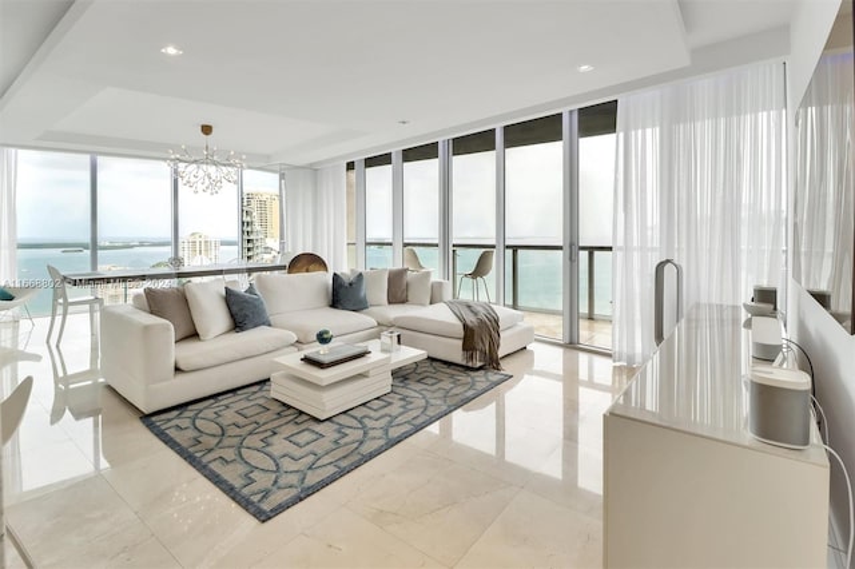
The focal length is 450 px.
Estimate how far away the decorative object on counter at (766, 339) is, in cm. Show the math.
Endpoints: (766, 316), (767, 361)
Actual size: about 18.5 cm
Size in the image = sqrt((767 - 766)^2 + (361 - 316)^2) = 45 px
Depth = focal length * actual size / size in the image = 450 * 18.5 / 45 = 185.0 cm
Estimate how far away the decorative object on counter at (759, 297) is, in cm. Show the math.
Endpoints: (744, 303), (777, 303)
Actual size: about 20.0 cm
Size in the image = 777 - 744 = 33 px
Depth = focal length * actual size / size in the image = 450 * 20.0 / 33 = 272.7 cm
